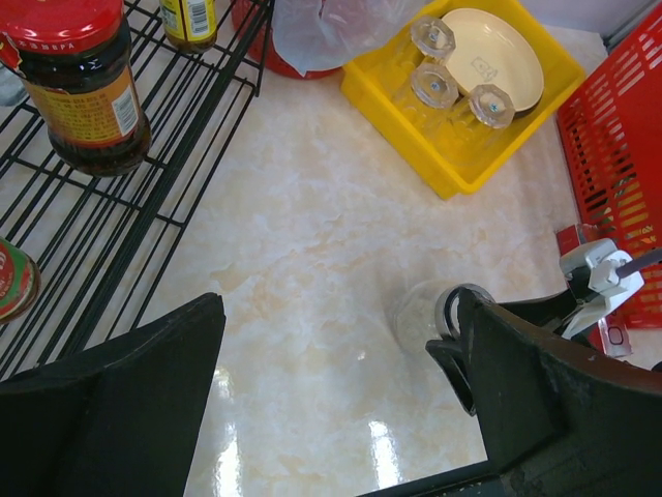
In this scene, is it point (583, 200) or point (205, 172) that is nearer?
point (205, 172)

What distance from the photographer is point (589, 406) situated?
6.9 cm

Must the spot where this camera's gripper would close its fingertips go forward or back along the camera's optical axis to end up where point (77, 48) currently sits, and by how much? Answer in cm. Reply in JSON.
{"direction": "forward", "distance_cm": 4.2}

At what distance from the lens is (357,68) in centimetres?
51.7

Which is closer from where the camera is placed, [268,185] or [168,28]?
[168,28]

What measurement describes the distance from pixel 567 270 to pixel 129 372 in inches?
11.98

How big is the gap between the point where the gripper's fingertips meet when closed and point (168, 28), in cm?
31.0

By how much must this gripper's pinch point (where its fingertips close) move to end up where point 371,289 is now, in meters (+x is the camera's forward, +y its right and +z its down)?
(0.345, 0.042, 0.030)

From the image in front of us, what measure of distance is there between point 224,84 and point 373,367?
334mm

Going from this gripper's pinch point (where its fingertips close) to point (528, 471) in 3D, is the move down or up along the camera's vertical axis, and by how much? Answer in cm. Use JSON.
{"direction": "down", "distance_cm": 3.2}

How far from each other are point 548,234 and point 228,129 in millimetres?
487

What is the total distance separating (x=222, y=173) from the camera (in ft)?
1.589

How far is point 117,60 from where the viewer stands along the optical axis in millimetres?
216

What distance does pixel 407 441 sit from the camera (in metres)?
0.449

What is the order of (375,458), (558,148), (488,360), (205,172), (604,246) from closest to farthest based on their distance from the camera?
1. (488,360)
2. (604,246)
3. (375,458)
4. (205,172)
5. (558,148)

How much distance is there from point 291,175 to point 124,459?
17.70 inches

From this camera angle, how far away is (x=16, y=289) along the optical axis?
231mm

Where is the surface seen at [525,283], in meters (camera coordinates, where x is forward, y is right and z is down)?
(0.567, 0.268, 0.048)

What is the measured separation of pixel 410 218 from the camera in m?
0.543

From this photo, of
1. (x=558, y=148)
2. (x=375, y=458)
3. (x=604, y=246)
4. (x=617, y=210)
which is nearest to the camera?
(x=604, y=246)

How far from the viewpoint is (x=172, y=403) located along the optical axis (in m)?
0.104

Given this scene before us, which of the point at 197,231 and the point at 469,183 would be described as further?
the point at 469,183

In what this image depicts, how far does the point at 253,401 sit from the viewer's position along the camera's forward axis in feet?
1.366

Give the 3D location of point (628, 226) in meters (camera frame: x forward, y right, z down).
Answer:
(0.548, 0.401, -0.031)

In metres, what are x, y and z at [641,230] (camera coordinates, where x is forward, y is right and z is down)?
(0.529, 0.405, -0.025)

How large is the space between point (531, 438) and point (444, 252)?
18.32 inches

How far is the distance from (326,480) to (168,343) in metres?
0.379
